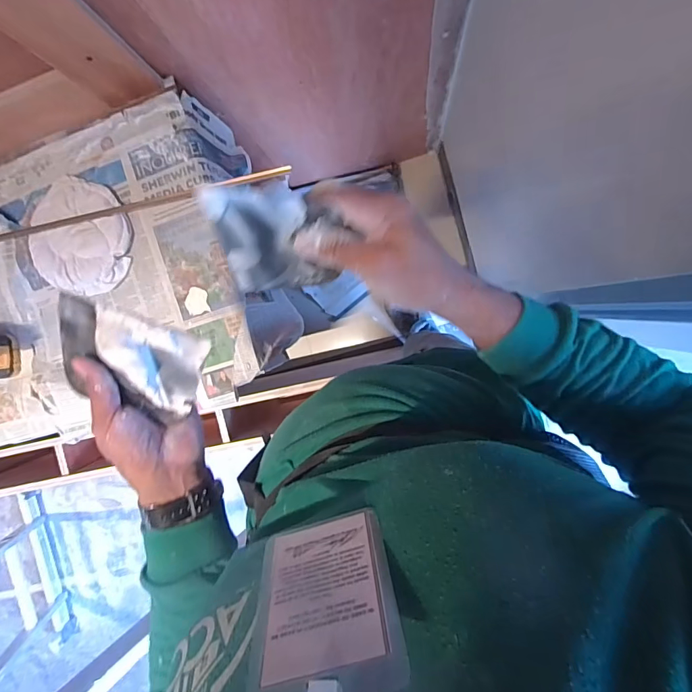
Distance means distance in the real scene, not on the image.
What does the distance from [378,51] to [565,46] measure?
36.3cm

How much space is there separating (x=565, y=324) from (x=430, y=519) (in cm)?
20.0

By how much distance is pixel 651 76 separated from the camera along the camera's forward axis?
482 millimetres

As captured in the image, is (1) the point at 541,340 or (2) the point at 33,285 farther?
(2) the point at 33,285

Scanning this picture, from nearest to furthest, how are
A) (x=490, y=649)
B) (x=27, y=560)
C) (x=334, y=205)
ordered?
1. (x=490, y=649)
2. (x=334, y=205)
3. (x=27, y=560)

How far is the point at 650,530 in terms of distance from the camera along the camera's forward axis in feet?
0.641

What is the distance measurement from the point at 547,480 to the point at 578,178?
0.537m

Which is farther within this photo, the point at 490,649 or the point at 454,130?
the point at 454,130

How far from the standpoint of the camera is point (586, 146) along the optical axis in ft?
1.893

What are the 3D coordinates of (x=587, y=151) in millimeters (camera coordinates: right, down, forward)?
(329, -266, 578)

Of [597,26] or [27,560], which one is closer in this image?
[597,26]

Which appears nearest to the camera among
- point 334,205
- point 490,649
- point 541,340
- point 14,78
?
point 490,649

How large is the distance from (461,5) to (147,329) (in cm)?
78.9

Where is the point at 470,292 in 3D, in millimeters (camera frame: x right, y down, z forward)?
(94, -41, 321)

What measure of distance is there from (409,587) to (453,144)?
1.148 m

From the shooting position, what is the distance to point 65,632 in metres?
1.657

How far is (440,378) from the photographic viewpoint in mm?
431

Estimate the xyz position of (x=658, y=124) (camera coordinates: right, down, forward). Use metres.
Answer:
(0.354, -0.252, 0.484)

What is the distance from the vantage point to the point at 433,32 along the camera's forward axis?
787 millimetres

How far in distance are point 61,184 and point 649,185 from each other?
2.945ft

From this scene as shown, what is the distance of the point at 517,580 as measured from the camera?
18.9 cm

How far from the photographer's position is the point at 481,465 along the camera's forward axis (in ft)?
0.812

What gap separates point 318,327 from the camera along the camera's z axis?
1.483 meters
